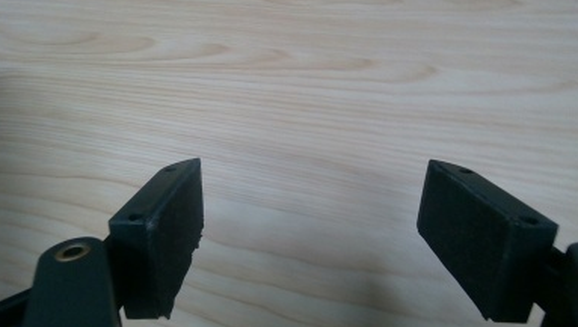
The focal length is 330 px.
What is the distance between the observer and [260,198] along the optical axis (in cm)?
14.3

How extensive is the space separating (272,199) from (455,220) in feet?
0.249

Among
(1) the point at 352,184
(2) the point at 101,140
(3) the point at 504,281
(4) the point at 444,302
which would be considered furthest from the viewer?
(2) the point at 101,140

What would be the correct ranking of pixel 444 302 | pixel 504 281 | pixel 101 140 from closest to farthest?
pixel 504 281 → pixel 444 302 → pixel 101 140

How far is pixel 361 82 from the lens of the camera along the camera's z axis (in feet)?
0.571

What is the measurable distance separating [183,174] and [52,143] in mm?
125

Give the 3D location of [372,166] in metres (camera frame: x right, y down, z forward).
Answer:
(0.037, 0.001, 0.148)

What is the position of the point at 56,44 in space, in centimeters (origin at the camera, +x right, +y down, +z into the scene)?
(-15.3, -7.9, 21.0)

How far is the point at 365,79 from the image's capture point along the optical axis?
175 mm

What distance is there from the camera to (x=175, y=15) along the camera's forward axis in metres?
0.216

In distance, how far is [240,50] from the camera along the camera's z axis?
0.193 m

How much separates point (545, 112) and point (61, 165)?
0.773 feet

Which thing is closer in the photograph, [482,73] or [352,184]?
[352,184]

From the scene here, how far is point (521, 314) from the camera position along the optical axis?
0.237 ft

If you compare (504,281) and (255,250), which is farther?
(255,250)

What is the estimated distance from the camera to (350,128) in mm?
159

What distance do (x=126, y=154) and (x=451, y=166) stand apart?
0.471 feet

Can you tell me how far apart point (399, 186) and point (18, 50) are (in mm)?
250

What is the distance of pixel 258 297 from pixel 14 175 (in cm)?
13.9

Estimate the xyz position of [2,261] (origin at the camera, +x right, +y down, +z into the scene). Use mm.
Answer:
(-124, 42, 136)

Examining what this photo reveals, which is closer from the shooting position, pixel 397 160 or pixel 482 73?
pixel 397 160

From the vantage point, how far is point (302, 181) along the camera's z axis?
146 mm

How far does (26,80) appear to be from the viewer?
194mm
